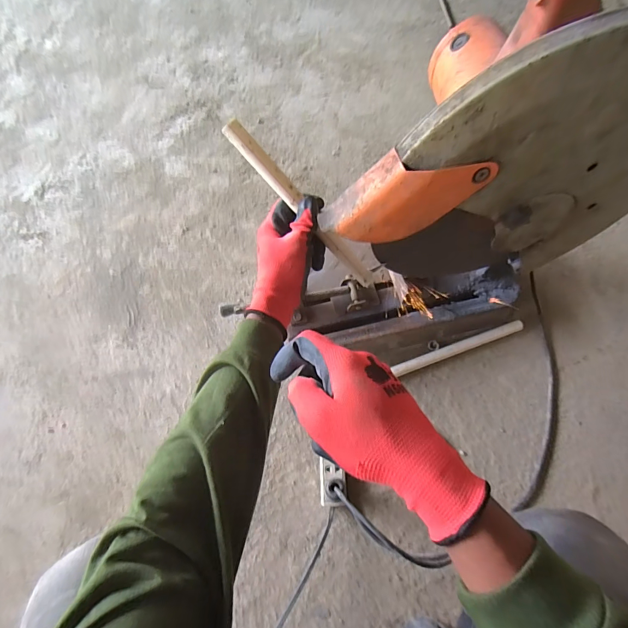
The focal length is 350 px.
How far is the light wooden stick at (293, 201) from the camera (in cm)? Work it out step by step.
Edge pixels: (226, 123), (371, 284)
True size ≈ 26.5 cm
Size in pixels = √((371 − 226)² + (284 − 123)²) = 217 px
Depth = focal length × true size / size in pixels = 350 × 26.5 / 217 = 42.7 cm
